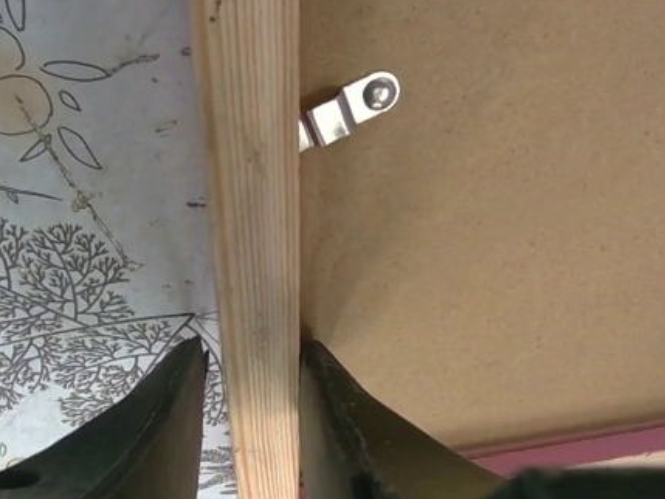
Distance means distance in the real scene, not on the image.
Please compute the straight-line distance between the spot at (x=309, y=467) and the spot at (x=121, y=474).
I get 5.6 cm.
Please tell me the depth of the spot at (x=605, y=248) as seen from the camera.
15.5 cm or so.
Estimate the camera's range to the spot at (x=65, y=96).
That's 11.2 cm.
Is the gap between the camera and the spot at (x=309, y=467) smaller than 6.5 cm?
No.
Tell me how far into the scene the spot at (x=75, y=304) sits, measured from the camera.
About 13.9 cm.
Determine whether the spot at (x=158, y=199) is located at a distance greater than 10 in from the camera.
No.
